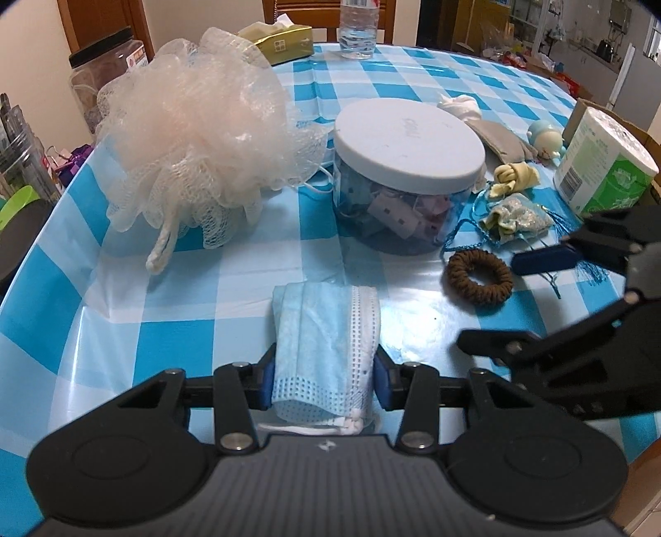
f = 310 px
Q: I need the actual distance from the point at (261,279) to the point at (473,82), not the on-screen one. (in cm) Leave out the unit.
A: 47.8
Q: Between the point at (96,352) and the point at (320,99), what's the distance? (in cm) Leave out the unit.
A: 33.9
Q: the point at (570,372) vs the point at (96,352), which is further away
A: point at (96,352)
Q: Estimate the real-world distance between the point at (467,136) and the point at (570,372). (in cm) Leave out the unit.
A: 15.2
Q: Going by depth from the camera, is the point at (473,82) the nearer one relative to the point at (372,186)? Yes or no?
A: no
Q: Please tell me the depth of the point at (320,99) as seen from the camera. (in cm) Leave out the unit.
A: 32.2
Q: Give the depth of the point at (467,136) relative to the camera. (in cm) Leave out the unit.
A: 16.9
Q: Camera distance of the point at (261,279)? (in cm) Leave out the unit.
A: 19.0
